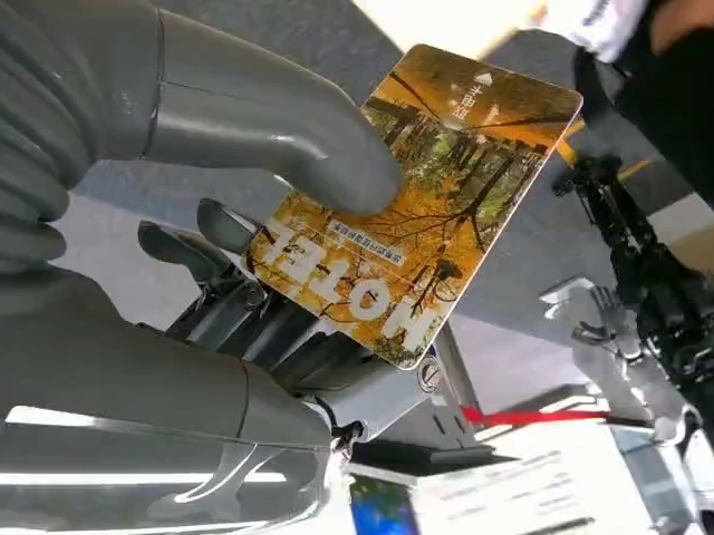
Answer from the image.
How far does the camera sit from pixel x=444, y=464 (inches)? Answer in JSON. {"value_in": 39.6}
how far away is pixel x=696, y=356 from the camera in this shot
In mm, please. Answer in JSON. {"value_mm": 1385}
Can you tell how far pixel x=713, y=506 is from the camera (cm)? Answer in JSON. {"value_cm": 114.3}
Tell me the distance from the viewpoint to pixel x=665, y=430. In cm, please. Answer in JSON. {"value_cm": 125.4}
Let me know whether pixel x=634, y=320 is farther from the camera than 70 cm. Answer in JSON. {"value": true}
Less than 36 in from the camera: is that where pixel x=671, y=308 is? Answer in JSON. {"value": false}
